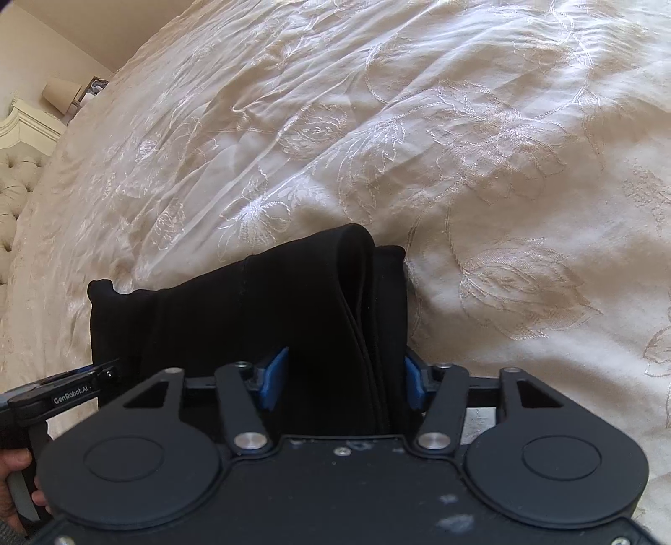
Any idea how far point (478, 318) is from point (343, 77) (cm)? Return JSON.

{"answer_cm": 20.2}

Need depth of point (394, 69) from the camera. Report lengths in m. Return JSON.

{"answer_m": 0.190}

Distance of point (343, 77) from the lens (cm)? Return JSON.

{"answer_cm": 21.1}

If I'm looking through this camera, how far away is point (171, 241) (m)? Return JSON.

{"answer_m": 0.252}

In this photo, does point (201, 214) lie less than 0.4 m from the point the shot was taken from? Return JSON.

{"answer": true}

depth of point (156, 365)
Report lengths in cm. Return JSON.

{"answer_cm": 17.2}

